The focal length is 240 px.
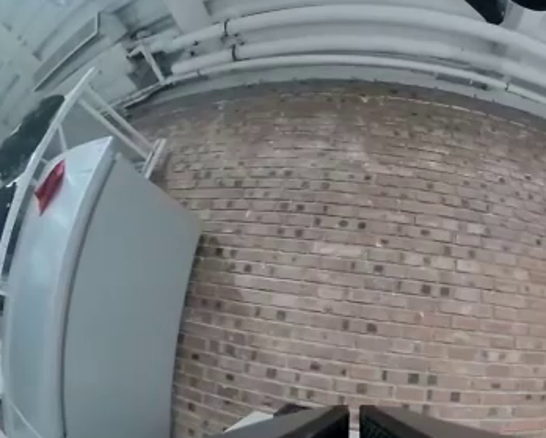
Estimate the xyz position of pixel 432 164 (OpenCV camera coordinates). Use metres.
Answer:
(0.718, -0.303, 0.969)

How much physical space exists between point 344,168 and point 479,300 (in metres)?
0.841

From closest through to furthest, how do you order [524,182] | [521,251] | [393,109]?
1. [521,251]
2. [524,182]
3. [393,109]

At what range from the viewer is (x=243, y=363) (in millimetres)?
872

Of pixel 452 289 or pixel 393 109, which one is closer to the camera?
pixel 452 289

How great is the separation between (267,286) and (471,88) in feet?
5.459

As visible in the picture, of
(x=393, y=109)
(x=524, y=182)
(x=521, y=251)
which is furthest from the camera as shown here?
(x=393, y=109)

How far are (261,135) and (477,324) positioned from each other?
1415 millimetres

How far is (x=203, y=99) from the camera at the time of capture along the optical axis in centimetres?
179.3

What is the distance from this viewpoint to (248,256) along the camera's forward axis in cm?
107.2

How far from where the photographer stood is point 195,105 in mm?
1789

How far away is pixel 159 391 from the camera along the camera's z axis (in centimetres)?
80.4

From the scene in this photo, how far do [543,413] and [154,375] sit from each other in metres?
1.619

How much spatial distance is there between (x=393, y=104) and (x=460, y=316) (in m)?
1.172

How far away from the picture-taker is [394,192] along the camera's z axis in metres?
0.966

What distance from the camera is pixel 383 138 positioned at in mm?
1117

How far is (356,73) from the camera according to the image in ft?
4.666

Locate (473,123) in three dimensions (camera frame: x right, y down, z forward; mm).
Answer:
(1017, -609, 1005)

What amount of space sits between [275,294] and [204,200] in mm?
653

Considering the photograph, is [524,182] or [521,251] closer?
[521,251]

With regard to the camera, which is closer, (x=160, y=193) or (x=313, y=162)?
(x=160, y=193)

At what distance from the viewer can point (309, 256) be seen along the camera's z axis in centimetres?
96.9

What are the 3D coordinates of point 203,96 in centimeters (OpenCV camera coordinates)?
(-54.0, -90.7, 181.8)
